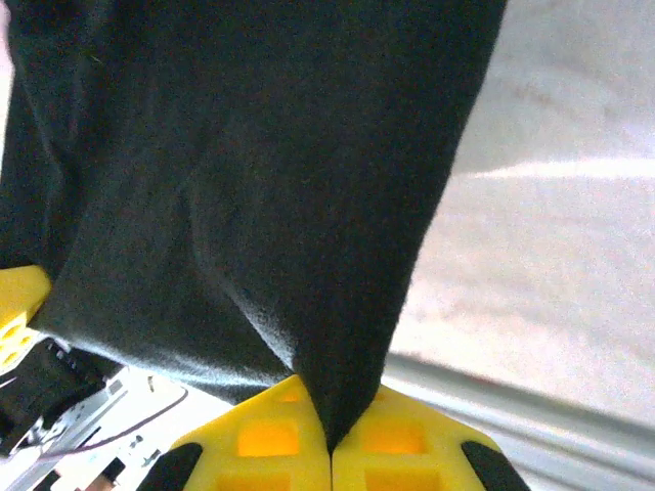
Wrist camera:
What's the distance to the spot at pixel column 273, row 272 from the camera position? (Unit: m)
It's 0.137 m away.
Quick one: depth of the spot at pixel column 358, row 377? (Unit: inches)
Close to 3.5 in.
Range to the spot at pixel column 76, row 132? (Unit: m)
I'd say 0.207 m.
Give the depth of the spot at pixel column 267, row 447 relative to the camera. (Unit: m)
I'd estimate 0.072 m.
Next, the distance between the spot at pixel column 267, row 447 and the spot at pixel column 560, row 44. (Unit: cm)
Looks like 12.1 cm.
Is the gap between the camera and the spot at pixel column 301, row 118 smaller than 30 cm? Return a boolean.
True
